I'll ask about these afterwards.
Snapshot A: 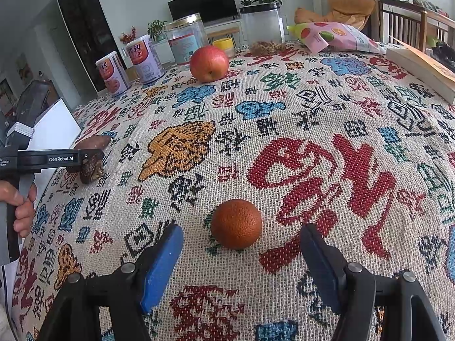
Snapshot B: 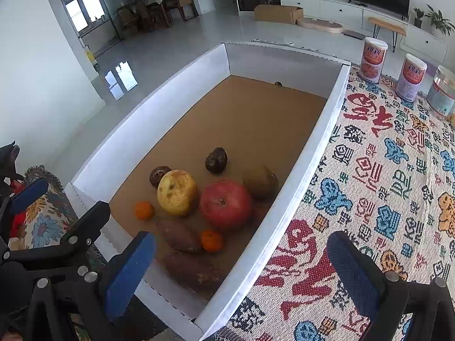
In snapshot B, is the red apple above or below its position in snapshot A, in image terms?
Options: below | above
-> below
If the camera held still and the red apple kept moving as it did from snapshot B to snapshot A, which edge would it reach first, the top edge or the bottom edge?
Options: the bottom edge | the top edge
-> the top edge
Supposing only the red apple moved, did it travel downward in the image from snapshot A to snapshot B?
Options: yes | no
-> yes
